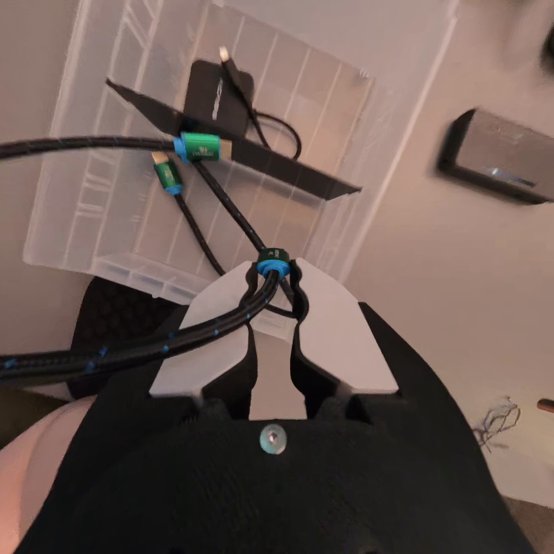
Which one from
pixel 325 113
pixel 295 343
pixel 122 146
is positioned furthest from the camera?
pixel 325 113

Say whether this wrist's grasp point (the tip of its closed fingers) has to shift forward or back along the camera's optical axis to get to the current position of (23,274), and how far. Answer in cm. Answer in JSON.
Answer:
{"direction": "forward", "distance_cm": 11.3}

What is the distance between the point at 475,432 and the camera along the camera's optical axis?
1.149 ft

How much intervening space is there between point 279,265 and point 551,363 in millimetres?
443

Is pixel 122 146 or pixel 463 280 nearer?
pixel 122 146

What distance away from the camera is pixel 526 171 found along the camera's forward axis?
0.784 ft

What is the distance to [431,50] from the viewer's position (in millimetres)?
155

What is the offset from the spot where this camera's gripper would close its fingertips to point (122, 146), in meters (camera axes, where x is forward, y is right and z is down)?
(0.017, -0.107, -0.084)

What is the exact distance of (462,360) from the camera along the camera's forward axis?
0.303m

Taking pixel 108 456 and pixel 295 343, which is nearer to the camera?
pixel 108 456

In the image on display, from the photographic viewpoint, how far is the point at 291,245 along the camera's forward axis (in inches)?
10.37

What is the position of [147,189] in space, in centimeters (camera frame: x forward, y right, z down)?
(24.3, -13.6, -9.1)

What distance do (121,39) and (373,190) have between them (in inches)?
8.04

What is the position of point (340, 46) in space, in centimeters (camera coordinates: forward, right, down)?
(22.1, 6.1, -22.0)

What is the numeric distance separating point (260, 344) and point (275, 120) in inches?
9.61

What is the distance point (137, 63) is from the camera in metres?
0.178

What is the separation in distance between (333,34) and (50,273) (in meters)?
0.377

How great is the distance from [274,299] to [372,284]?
0.118m

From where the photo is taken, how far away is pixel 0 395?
335mm

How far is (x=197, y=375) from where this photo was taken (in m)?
0.067

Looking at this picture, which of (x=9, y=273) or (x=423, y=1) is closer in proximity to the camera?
(x=423, y=1)

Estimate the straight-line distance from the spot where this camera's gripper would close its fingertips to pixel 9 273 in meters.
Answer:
0.314

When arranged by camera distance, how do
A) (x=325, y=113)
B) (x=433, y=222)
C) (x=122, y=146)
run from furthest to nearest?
(x=433, y=222) → (x=325, y=113) → (x=122, y=146)

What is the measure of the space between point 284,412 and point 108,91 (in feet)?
1.176

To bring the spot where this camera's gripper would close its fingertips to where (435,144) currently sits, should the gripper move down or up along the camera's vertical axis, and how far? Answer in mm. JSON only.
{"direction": "up", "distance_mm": 136}

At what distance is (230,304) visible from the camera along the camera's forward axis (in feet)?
0.311

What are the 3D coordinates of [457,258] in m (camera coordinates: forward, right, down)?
(0.276, 0.214, -0.022)
